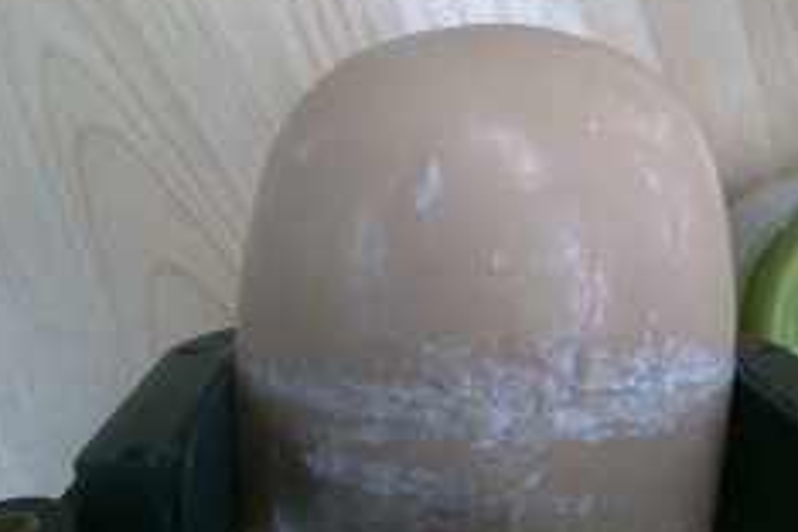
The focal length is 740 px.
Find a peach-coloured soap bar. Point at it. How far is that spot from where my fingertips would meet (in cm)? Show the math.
Where the fingertips would meet: pixel (487, 400), depth ~ 11.2 cm
Peach-coloured soap bar: pixel (482, 359), depth ~ 7.0 cm
Forward = object depth - fingertip depth = 7.0 - 11.2 = -4.2 cm
Right of the fingertips ~ -0.4 cm
Down from the fingertips ~ -0.6 cm
Distance = sqrt(forward**2 + right**2 + down**2) = sqrt((-4.2)**2 + (-0.4)**2 + (-0.6)**2) = 4.3 cm
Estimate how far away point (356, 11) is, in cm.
14.2
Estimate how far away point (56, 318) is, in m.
0.152
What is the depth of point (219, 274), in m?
0.154
